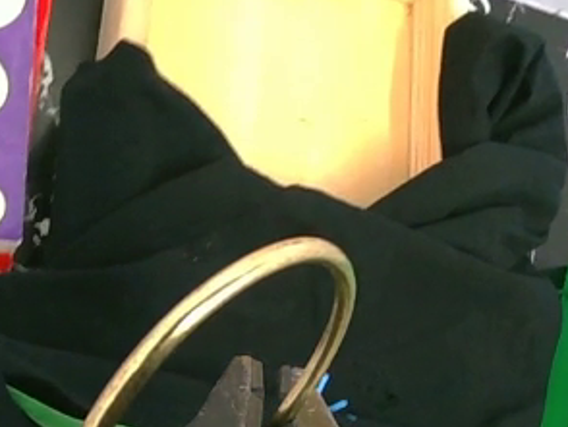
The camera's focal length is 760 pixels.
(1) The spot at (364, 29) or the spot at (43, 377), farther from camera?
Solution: The spot at (364, 29).
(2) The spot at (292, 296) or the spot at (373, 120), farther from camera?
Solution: The spot at (373, 120).
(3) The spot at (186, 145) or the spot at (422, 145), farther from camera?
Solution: The spot at (422, 145).
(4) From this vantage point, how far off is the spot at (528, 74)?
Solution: Roughly 50.5 centimetres.
